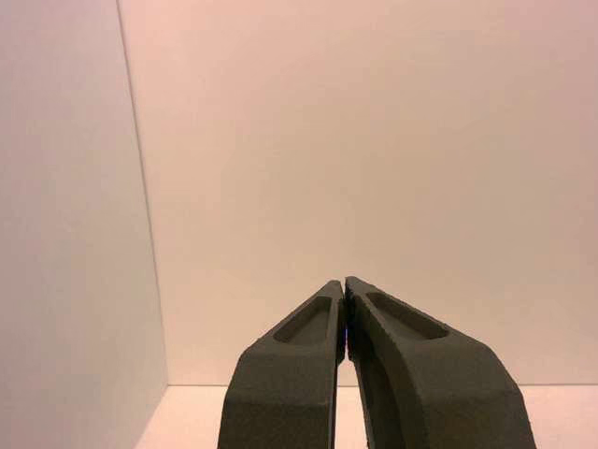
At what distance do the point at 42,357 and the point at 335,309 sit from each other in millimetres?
455

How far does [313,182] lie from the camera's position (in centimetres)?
60.8

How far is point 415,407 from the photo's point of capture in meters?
0.070

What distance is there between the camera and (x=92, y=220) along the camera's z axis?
0.519 m

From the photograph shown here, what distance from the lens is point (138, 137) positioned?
613 mm

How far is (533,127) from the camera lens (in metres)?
0.557

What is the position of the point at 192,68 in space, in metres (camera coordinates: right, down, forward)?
(-0.151, -0.221, 0.581)

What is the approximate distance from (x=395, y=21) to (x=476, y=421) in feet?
1.879

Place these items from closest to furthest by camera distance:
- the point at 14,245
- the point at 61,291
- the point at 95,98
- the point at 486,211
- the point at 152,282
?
1. the point at 14,245
2. the point at 61,291
3. the point at 95,98
4. the point at 486,211
5. the point at 152,282

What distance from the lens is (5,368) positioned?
0.399m

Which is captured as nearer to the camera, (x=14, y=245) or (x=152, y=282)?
(x=14, y=245)

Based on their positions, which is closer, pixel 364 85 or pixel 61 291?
pixel 61 291

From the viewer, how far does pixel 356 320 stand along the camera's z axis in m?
0.120

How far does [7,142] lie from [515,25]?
24.16 inches

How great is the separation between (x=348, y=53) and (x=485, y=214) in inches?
12.14

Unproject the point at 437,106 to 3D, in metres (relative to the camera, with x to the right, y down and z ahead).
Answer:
(0.196, -0.167, 0.562)

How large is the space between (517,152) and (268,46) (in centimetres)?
38.4

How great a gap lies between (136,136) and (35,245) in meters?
0.237

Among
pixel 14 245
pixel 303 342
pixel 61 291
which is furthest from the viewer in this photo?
pixel 61 291

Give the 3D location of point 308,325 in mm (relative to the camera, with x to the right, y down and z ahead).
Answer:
(3, 25, 99)

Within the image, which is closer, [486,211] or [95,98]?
[95,98]

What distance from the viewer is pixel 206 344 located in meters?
0.696

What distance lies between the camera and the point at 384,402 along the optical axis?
103 mm
